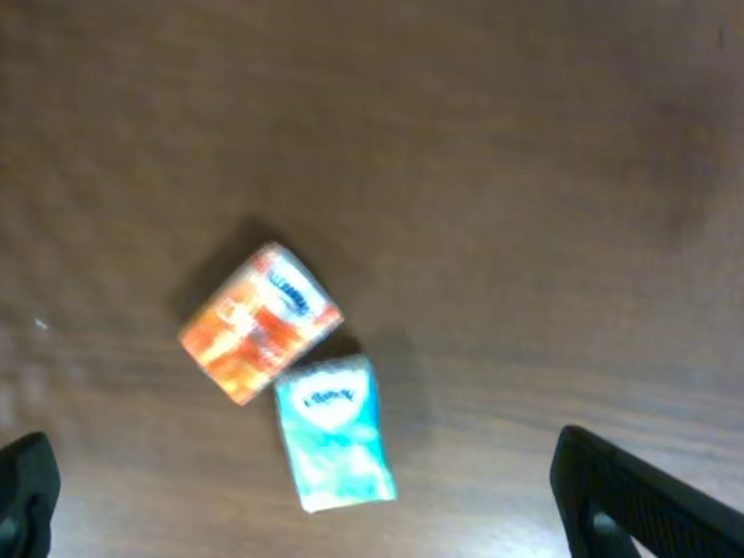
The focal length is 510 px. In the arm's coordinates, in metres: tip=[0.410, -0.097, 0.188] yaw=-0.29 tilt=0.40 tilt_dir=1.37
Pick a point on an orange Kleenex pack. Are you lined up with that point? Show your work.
Orange Kleenex pack: pixel (270, 312)
Spot straight below the gripper: (319, 325)
Error right in the picture ≈ -0.026 m
Error up in the picture ≈ 0.007 m
Picture right, in the arm's axes = (cos(yaw), sin(yaw)) = (cos(-0.29), sin(-0.29)) = (0.958, -0.286)
Picture up, in the arm's axes = (-sin(yaw), cos(yaw)) = (0.286, 0.958)
Move = error right * picture right + error up * picture up = -0.026 * (0.958, -0.286) + 0.007 * (0.286, 0.958) = (-0.023, 0.014) m
New position = tip + move = (0.410, -0.097) + (-0.023, 0.014) = (0.387, -0.083) m
Distance to move = sqrt((-0.023)^2 + 0.014^2) = 0.027 m
Lined up (within 0.02 m)? 0.027 >= 0.02, so no
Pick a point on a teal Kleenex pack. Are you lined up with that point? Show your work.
Teal Kleenex pack: pixel (326, 392)
Spot straight below the gripper: (319, 325)
Error right in the picture ≈ 0.004 m
Error up in the picture ≈ -0.035 m
Picture right, in the arm's axes = (cos(yaw), sin(yaw)) = (cos(-0.29), sin(-0.29)) = (0.958, -0.286)
Picture up, in the arm's axes = (-sin(yaw), cos(yaw)) = (0.286, 0.958)
Move = error right * picture right + error up * picture up = 0.004 * (0.958, -0.286) + (-0.035) * (0.286, 0.958) = (-0.006, -0.035) m
New position = tip + move = (0.410, -0.097) + (-0.006, -0.035) = (0.404, -0.132) m
Distance to move = sqrt((-0.006)^2 + (-0.035)^2) = 0.036 m
Lined up (within 0.02 m)? 0.036 >= 0.02, so no
